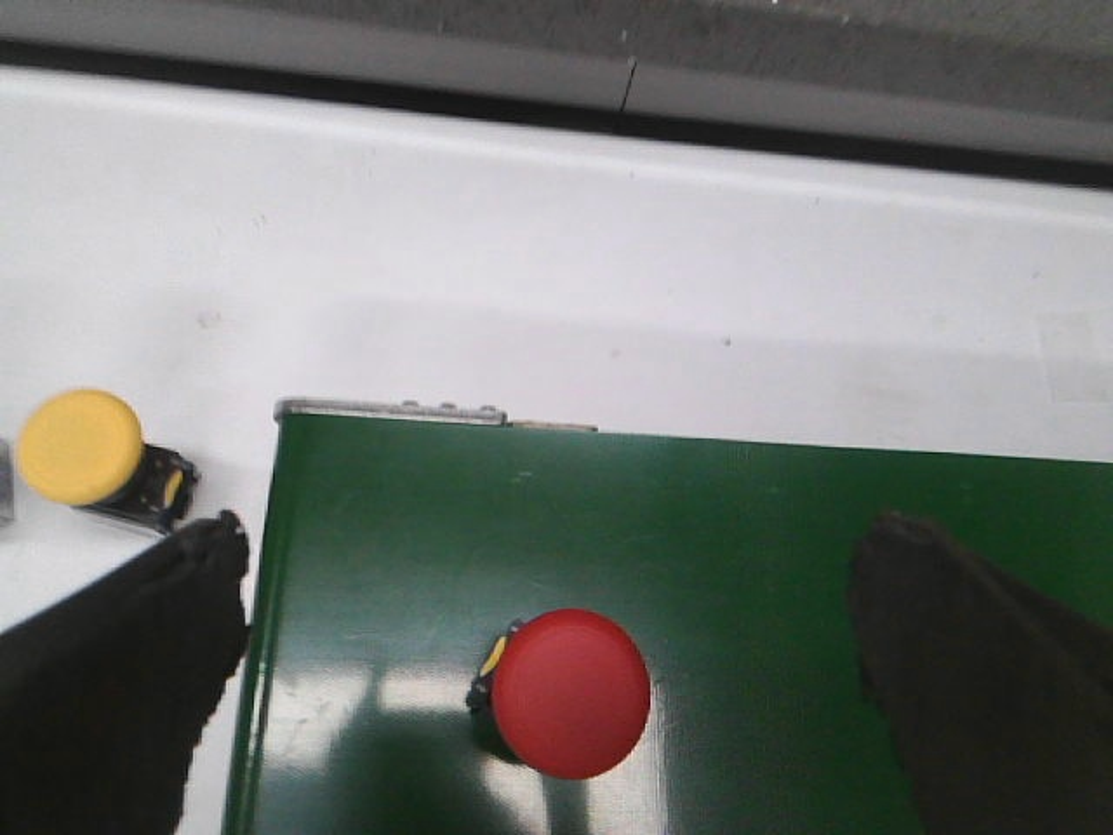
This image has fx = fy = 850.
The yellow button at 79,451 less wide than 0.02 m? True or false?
False
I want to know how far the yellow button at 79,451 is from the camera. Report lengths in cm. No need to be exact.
Close to 27 cm.
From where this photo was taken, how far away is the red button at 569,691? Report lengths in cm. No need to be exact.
Roughly 18 cm from the viewpoint.
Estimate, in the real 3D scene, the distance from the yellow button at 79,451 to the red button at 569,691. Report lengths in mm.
Close to 183 mm.
